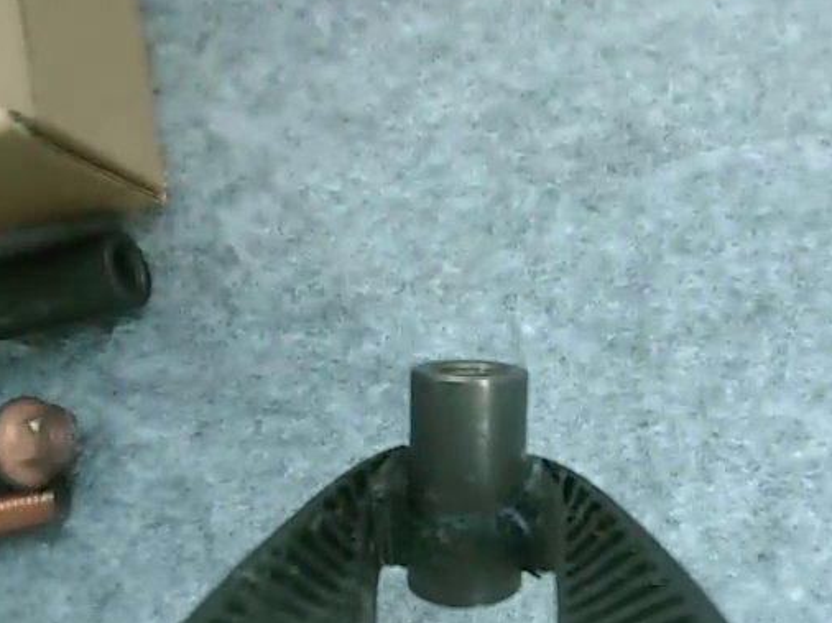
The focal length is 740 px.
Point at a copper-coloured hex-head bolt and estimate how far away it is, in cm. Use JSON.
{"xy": [28, 446], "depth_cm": 16.1}
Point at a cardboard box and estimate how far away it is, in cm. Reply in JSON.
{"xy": [61, 106], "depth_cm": 14.0}
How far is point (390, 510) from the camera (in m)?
0.110
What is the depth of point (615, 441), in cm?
17.1
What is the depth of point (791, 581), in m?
0.167
